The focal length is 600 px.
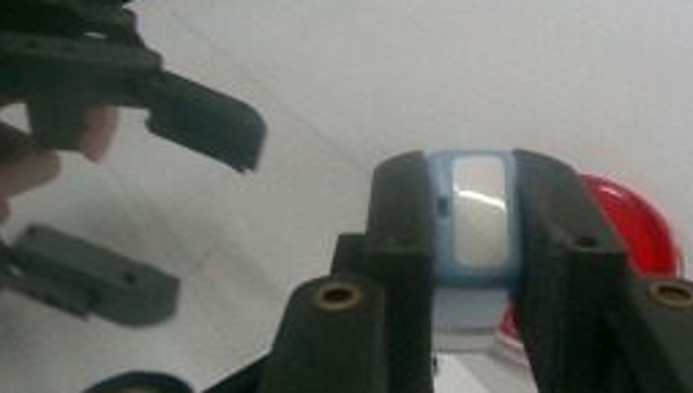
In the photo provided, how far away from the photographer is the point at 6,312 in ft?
0.918

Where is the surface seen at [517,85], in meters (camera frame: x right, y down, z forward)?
(0.088, -0.057, 0.296)

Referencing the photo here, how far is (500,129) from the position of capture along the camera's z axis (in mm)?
277

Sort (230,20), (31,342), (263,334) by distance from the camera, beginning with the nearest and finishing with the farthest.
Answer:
(263,334), (31,342), (230,20)

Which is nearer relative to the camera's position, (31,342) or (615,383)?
(615,383)

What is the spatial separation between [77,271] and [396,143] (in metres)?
0.169

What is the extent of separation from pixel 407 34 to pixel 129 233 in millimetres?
189

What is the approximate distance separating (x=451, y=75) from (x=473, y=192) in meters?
0.236

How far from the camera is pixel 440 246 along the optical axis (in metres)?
0.088

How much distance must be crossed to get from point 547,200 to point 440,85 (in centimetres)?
23.8

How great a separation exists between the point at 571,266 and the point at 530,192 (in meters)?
0.017

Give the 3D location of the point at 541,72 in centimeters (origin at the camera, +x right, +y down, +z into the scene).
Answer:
(10.2, -6.5, 29.8)

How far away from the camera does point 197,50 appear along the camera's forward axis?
0.398 m

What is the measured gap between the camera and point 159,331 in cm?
25.0

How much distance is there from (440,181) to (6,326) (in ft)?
0.814

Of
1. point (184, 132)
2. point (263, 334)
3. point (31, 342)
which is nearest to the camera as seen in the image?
point (184, 132)

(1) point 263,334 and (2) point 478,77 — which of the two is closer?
(1) point 263,334

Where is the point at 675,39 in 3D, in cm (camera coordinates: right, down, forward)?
(17.2, -8.2, 28.9)

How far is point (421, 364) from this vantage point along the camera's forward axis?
7.7cm

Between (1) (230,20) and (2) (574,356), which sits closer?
(2) (574,356)

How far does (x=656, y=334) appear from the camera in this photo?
6.0 centimetres

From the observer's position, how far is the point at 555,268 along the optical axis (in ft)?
0.239

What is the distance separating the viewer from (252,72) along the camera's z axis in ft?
1.200
